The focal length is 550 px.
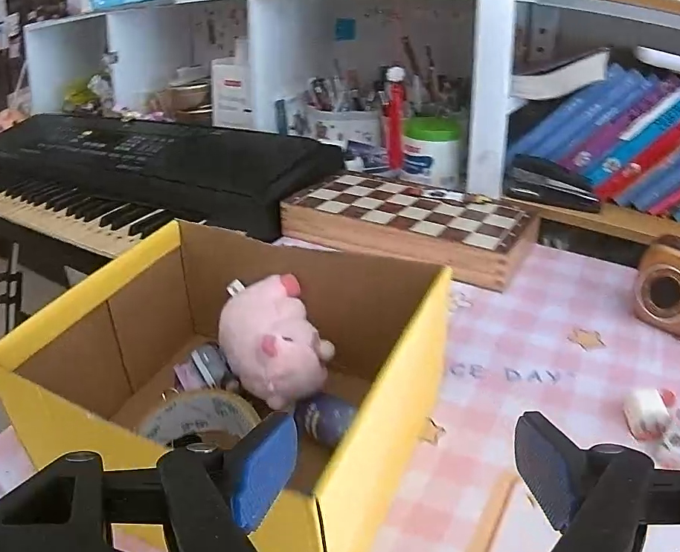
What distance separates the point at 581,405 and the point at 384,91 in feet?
2.131

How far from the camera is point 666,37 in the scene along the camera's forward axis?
636 millimetres

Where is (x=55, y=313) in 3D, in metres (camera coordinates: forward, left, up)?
(0.344, 0.195, -0.024)

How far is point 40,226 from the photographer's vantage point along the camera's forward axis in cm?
74.0

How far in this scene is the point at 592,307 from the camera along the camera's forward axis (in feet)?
1.759

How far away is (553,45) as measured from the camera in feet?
2.623

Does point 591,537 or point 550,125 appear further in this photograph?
point 550,125

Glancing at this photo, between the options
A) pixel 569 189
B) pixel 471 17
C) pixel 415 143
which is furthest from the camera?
pixel 471 17

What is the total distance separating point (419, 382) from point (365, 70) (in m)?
0.750

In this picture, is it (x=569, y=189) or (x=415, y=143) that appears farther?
(x=415, y=143)

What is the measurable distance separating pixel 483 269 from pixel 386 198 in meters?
0.172

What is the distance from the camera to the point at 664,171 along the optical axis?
0.624 m

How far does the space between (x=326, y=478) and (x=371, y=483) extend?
0.231 feet

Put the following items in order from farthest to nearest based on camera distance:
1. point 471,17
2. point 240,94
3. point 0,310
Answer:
1. point 0,310
2. point 240,94
3. point 471,17

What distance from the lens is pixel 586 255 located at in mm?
683

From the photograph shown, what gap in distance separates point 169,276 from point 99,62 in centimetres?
123.1

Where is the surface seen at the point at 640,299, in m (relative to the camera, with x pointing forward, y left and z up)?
(0.496, -0.298, -0.022)

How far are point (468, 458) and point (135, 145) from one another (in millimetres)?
768

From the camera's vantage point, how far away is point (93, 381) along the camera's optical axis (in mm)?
390

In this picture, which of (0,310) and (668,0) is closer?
(668,0)

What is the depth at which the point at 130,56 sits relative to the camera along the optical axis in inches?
42.06

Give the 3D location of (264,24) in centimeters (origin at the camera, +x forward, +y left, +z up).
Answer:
(84.7, 13.2, 41.3)

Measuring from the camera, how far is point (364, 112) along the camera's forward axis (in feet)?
2.953
